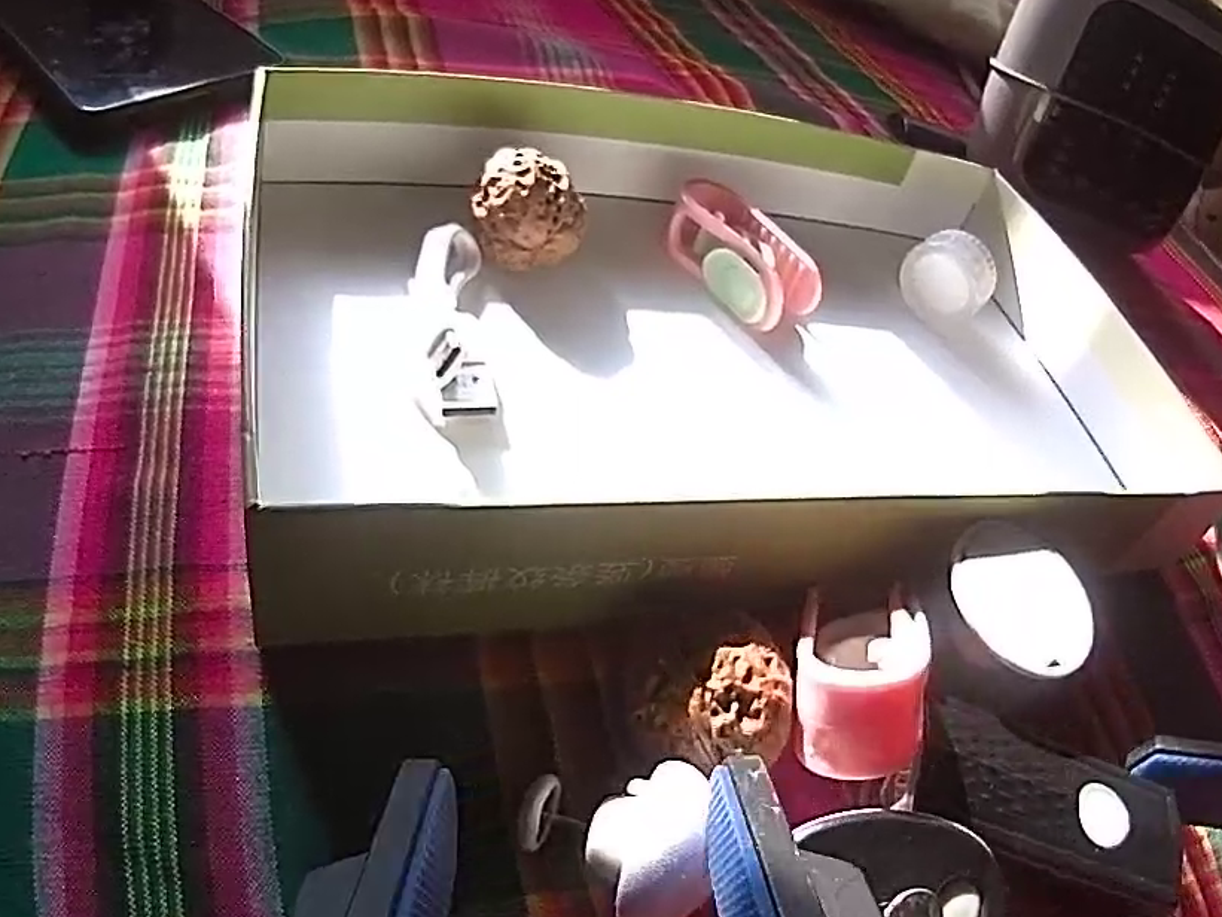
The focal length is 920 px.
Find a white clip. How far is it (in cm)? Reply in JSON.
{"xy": [456, 352], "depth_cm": 19.1}
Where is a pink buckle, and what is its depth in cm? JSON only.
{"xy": [746, 270], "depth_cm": 22.7}
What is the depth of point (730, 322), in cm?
23.4
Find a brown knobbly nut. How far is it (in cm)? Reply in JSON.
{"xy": [741, 701], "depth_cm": 14.0}
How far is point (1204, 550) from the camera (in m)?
0.24
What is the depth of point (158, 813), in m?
0.13
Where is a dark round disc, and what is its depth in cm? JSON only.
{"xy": [910, 873], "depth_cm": 12.8}
